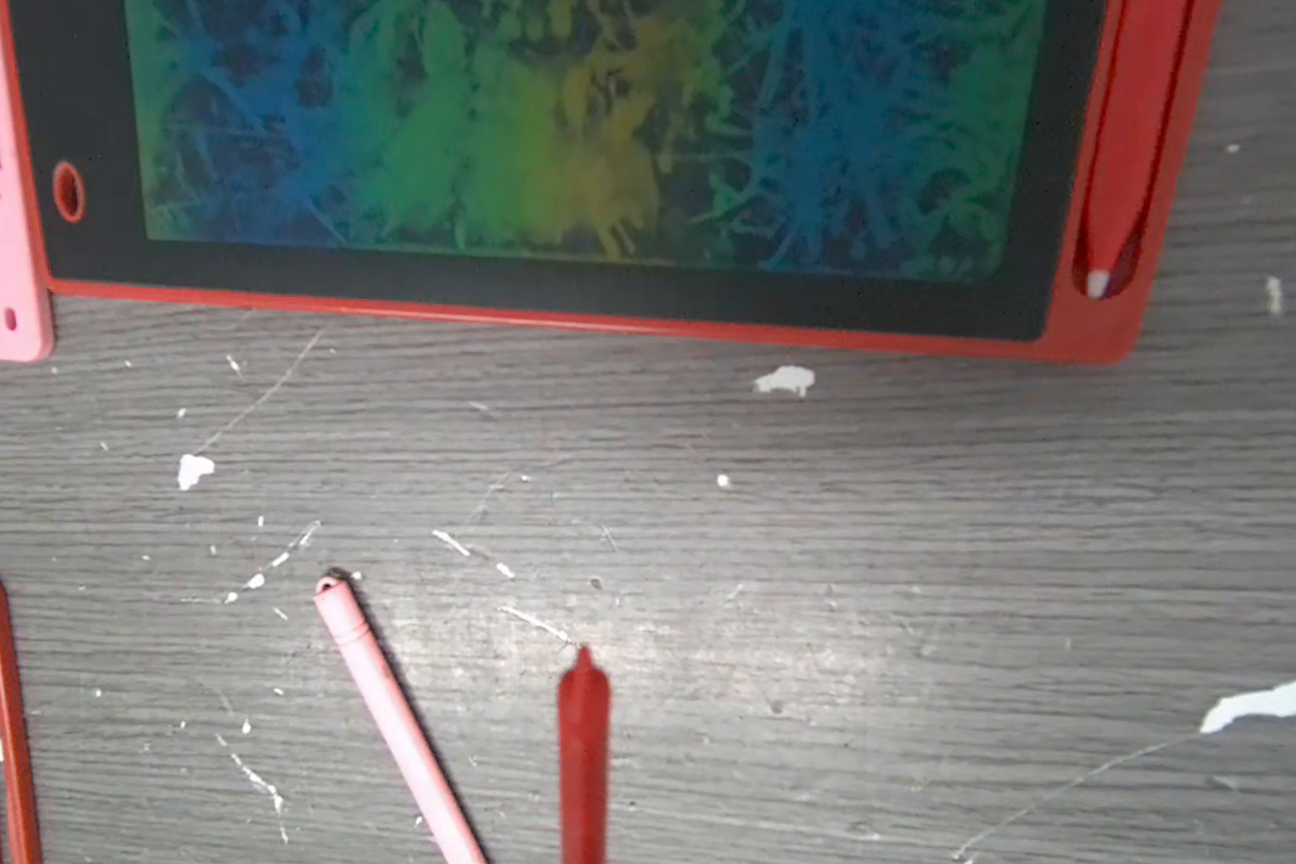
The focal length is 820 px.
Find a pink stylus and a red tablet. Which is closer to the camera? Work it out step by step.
Pink stylus: pixel (334, 595), depth ≈ 18.8 cm
Red tablet: pixel (739, 52), depth ≈ 14.2 cm
Compare the depths: 14.2 < 18.8
Closer to the camera: red tablet
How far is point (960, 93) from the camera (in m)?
0.136
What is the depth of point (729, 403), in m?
0.161
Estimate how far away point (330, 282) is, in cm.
16.9
